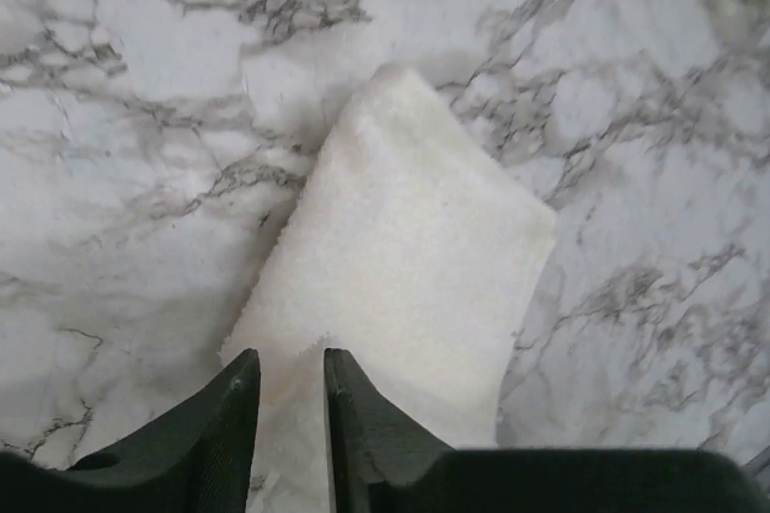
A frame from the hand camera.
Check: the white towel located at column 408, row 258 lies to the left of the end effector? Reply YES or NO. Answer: NO
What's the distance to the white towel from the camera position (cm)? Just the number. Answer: 26.1
